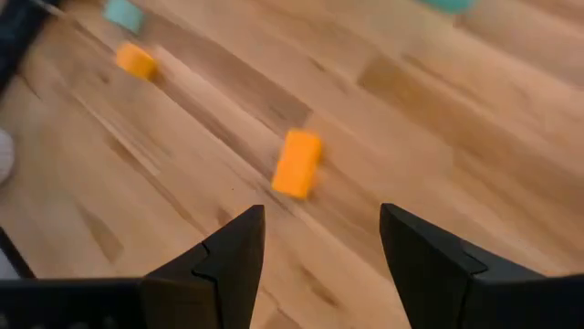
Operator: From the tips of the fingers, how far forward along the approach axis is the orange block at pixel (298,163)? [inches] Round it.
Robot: 7 in
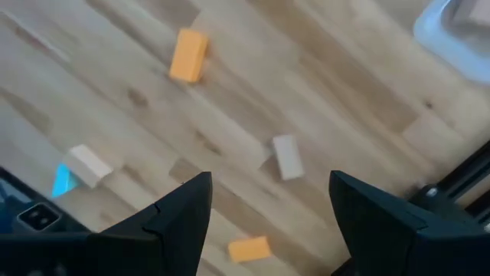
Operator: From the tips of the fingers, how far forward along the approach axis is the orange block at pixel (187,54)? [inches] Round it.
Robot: 9 in
